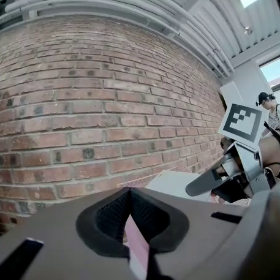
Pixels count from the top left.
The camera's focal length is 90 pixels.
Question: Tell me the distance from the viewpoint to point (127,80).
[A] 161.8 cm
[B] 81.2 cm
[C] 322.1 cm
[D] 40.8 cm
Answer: D

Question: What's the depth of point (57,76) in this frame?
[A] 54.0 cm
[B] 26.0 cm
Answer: B

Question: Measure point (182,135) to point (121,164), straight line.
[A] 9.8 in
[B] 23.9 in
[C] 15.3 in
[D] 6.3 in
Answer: C

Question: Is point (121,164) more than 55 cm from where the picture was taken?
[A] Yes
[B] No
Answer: B

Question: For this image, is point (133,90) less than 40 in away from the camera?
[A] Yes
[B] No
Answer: A

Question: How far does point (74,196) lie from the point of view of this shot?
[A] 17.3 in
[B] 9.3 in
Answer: B

